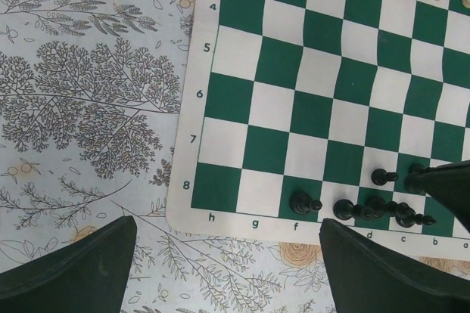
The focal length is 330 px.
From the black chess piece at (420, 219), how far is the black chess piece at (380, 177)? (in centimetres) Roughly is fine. 5
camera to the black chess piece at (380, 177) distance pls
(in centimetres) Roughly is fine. 29
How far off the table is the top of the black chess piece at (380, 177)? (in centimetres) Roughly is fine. 2
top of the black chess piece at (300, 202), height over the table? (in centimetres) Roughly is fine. 3
